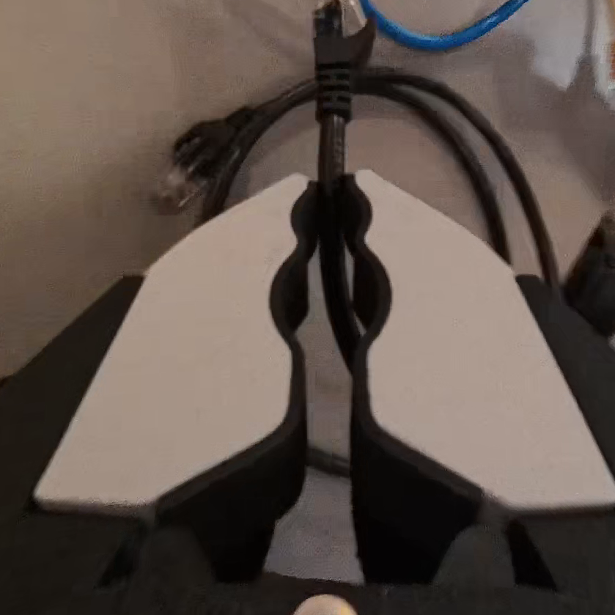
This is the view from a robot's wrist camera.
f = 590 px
pixel (123, 289) depth from viewpoint (centimetres) ... 9
pixel (328, 72) distance from viewpoint (centimetres) ... 13
distance pixel (426, 80) to pixel (328, 72) (centimetres) ... 12
distance camera to pixel (571, 53) (centimetres) ... 31
nearer the camera, pixel (490, 372) or pixel (426, 80) ... pixel (490, 372)
pixel (123, 289) to pixel (506, 243) dist (centimetres) ... 20
